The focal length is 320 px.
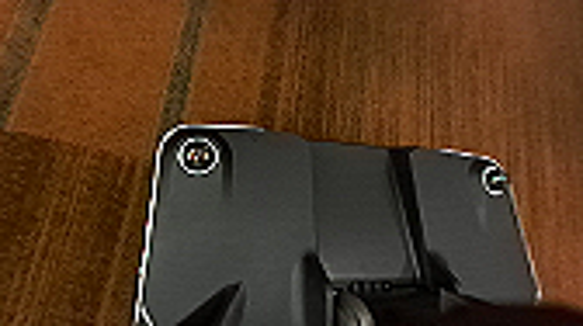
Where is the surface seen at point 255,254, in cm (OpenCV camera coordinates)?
(-5.0, 12.7, 43.7)

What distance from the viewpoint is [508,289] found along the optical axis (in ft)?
1.792

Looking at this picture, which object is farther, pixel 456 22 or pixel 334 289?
pixel 456 22

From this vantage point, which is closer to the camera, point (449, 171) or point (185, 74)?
point (449, 171)

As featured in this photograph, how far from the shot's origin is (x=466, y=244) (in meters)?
0.545

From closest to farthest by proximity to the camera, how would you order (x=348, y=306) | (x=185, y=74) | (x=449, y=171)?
(x=348, y=306)
(x=449, y=171)
(x=185, y=74)

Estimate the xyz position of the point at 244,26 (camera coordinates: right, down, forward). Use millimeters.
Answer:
(-122, -360, 826)

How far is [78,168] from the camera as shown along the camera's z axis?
0.659 meters

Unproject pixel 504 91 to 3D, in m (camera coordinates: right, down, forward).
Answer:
(0.664, -0.222, 0.977)

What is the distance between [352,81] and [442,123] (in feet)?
1.058

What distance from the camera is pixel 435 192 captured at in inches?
22.01

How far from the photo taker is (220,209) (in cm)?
44.4

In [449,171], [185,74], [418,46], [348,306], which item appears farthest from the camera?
[418,46]

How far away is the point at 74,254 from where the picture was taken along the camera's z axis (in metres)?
0.626

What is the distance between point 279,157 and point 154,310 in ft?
0.867

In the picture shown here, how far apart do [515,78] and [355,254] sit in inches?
35.03

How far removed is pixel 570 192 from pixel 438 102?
1.849ft

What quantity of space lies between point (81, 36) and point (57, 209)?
391 mm

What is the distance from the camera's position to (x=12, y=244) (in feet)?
1.979

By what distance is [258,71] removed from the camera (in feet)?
2.658

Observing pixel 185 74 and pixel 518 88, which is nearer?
pixel 185 74

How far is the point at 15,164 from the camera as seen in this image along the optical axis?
2.069 ft

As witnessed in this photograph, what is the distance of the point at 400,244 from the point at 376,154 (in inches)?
6.61
